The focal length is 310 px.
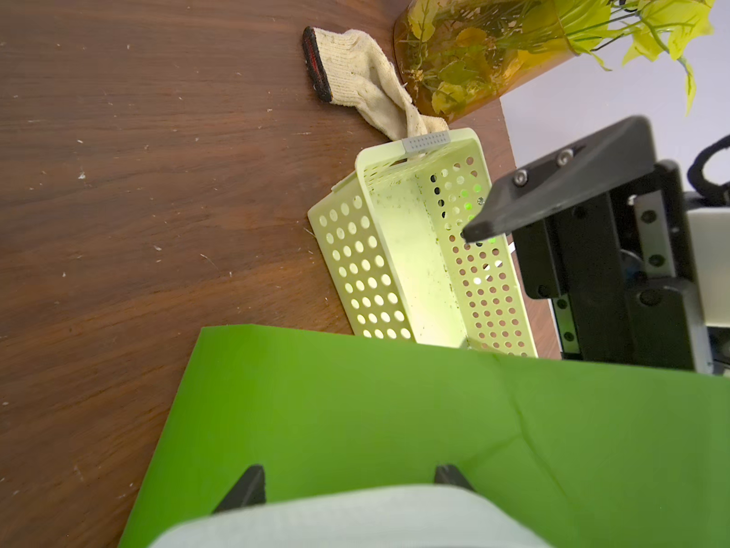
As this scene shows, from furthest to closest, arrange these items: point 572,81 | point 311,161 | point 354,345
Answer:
point 572,81
point 311,161
point 354,345

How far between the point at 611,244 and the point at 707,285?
39mm

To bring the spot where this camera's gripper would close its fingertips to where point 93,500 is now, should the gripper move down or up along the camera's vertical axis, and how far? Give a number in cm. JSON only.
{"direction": "down", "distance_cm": 6.2}

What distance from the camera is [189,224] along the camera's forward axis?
0.22 meters

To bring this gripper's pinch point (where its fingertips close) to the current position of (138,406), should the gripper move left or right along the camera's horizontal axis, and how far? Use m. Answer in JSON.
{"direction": "left", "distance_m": 0.135}

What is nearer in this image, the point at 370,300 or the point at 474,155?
the point at 370,300

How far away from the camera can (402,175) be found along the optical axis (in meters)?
0.37

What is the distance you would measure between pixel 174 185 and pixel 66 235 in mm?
69

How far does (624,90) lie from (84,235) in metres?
0.82

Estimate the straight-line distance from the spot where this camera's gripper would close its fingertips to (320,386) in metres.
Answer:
0.04

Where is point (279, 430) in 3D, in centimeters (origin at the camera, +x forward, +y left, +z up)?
(12.3, 3.6, -6.1)

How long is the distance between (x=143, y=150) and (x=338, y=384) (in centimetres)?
20.2

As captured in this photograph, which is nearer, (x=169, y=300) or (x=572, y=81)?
(x=169, y=300)

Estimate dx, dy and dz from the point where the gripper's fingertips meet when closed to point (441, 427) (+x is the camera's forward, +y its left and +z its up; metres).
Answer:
(0.005, -0.030, 0.011)

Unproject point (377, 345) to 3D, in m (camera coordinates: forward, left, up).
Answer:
(0.119, -0.005, -0.026)

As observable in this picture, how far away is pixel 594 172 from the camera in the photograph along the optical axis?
126mm

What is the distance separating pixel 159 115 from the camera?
215mm

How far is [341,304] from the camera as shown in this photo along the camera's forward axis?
0.983ft

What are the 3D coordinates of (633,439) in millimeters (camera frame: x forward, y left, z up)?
(81, -69, -40)

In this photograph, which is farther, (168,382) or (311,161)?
(311,161)

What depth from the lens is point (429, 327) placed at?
396 millimetres

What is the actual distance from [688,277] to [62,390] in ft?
1.03

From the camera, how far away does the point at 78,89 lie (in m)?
0.19

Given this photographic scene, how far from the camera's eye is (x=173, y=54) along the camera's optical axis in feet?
0.75

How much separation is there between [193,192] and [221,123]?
2.46 inches

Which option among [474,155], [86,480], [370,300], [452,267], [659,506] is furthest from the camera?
[452,267]

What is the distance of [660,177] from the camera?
140 mm
